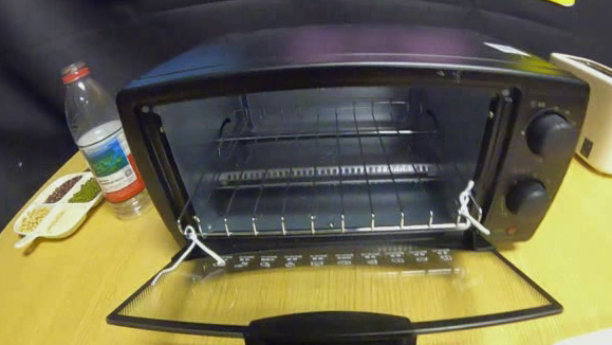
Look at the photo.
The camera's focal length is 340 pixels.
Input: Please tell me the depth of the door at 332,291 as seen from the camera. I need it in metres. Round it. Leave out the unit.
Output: 0.29
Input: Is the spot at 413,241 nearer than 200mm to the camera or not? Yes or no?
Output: No
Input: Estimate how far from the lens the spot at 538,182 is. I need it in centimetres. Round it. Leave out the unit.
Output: 23
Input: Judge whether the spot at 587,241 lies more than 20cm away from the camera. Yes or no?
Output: Yes
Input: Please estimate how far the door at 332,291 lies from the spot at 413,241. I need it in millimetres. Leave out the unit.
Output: 92
